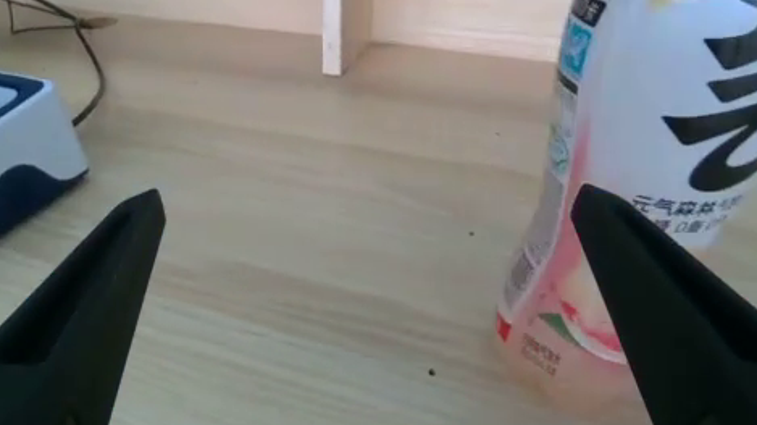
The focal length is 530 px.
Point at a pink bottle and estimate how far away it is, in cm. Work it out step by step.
Location: (651, 162)
Opposite edges: (557, 70), (746, 194)
Apparent size = √((746 − 557)² + (194 − 70)²) = 226 px
Actual size ≈ 6.3 cm
Distance = focal length × actual size / apparent size = 530 × 6.3 / 226 = 14.8 cm
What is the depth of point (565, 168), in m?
0.16
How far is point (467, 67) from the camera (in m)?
0.50
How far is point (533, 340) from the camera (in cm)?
20.4
